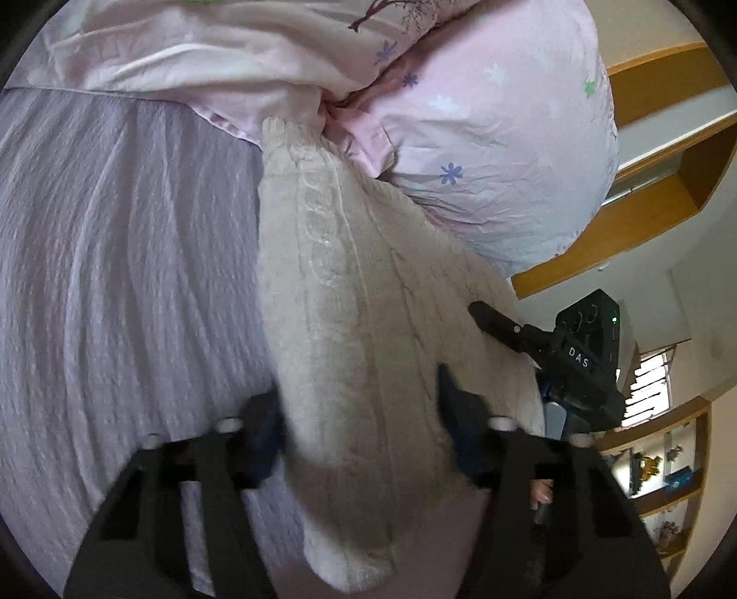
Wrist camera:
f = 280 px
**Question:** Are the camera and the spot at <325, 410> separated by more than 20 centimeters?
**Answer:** No.

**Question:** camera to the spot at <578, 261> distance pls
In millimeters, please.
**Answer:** It's about 1393 millimeters away.

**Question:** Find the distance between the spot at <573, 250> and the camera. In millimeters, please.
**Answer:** Depth: 1429 millimeters.

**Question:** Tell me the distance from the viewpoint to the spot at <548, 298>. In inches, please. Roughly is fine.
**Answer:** Estimated at 66 inches.

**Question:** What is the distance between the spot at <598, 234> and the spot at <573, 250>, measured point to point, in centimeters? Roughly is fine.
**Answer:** ~21 centimeters

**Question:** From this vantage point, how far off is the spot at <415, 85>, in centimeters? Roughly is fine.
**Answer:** Maybe 21 centimeters.

